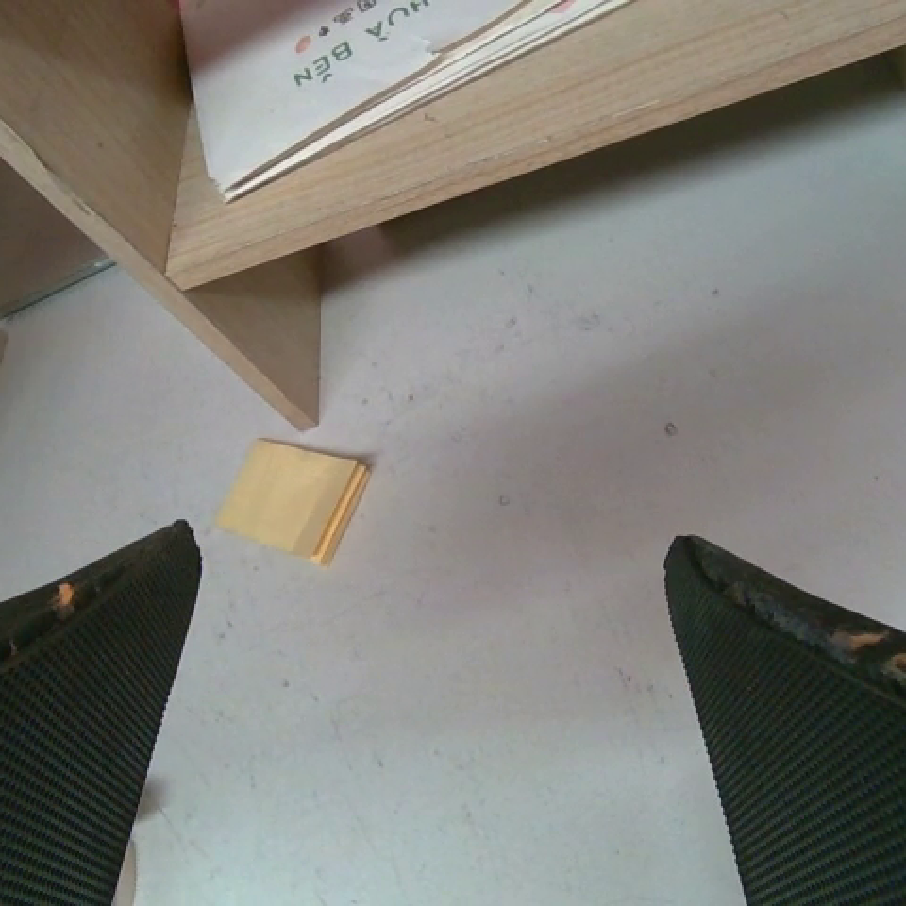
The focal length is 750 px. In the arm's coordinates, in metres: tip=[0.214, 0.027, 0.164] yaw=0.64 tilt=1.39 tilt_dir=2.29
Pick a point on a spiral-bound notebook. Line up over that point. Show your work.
Spiral-bound notebook: pixel (297, 76)
Going straight down, the gripper lands at: (586, 698)
Offset right in the picture ≈ -0.066 m
Offset up in the picture ≈ 0.208 m
Picture right, in the arm's axes = (cos(yaw), sin(yaw)) = (cos(0.64), sin(0.64)) = (0.802, 0.597)
Picture up, in the arm's axes = (-sin(yaw), cos(yaw)) = (-0.597, 0.802)
Move = offset right · picture right + offset up · picture up = -0.066 · (0.802, 0.597) + 0.208 · (-0.597, 0.802) = (-0.177, 0.127) m
New position = tip + move = (0.214, 0.027) + (-0.177, 0.127) = (0.037, 0.154) m
Distance to move = √((-0.177)² + 0.127²) = 0.218 m
Lined up before moving (within 0.02 m)? 0.218 ≥ 0.02, so no
